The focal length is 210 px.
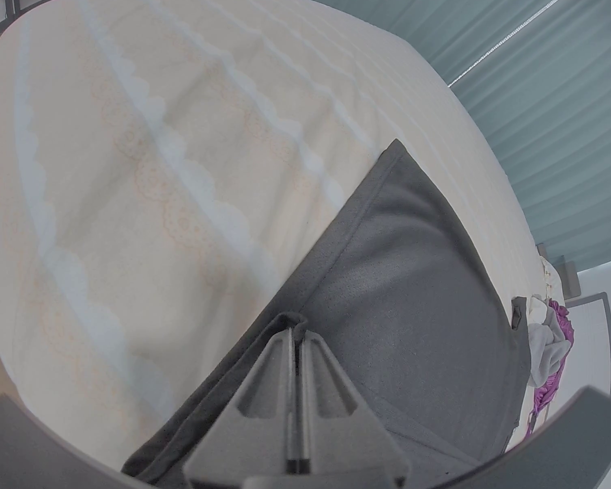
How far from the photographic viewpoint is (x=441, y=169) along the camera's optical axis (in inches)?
10.43

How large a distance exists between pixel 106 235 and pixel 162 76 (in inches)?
4.63

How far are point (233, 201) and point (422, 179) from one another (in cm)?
17.9

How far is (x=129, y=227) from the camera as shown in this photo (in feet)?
0.262

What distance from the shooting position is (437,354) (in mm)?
149

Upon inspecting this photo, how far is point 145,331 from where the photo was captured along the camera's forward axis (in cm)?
7.4

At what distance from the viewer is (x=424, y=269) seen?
6.52 inches

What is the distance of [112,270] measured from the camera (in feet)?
0.238

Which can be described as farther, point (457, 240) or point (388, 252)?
point (457, 240)

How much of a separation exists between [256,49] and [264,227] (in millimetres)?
190

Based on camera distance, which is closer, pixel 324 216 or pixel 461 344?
pixel 324 216

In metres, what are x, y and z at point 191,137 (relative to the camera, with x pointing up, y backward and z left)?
(0.062, -0.104, 0.067)

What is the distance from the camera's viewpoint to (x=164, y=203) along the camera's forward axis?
0.090 meters

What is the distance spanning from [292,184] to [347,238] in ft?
0.161

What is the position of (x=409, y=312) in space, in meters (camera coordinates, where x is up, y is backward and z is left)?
(-0.051, -0.144, -0.077)

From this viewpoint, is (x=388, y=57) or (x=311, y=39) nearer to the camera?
(x=311, y=39)

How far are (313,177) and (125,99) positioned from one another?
0.447 feet

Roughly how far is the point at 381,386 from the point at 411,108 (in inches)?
15.18

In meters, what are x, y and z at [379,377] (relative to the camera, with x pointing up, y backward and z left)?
(-0.084, -0.117, -0.046)

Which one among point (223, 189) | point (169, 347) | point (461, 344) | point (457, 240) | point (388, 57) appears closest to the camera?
point (169, 347)

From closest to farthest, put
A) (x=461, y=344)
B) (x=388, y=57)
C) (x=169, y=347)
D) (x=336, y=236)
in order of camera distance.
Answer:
(x=169, y=347)
(x=336, y=236)
(x=461, y=344)
(x=388, y=57)

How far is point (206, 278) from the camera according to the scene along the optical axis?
0.304 ft

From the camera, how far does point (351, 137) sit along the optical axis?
0.175 metres
